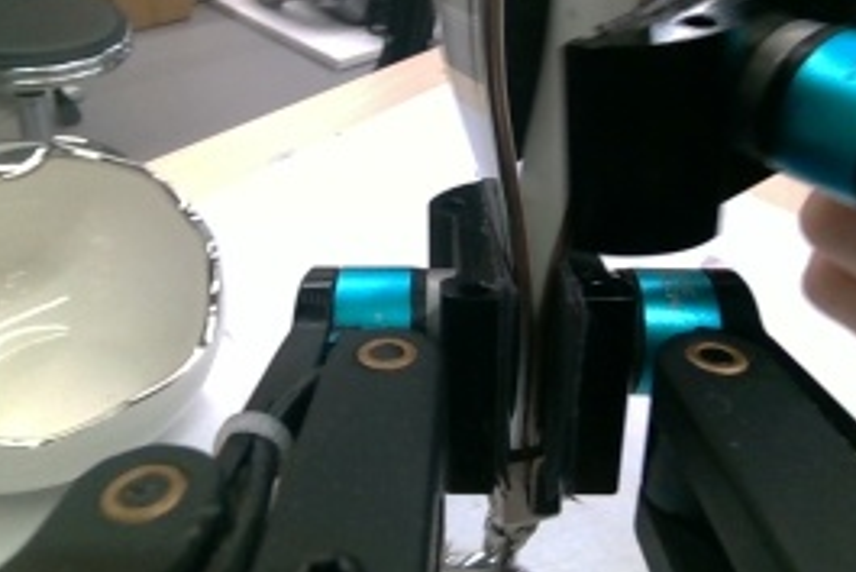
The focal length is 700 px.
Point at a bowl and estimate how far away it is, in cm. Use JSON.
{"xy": [14, 302], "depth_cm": 29.8}
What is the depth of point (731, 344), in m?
0.072
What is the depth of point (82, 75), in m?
1.059
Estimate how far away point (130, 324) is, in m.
0.310
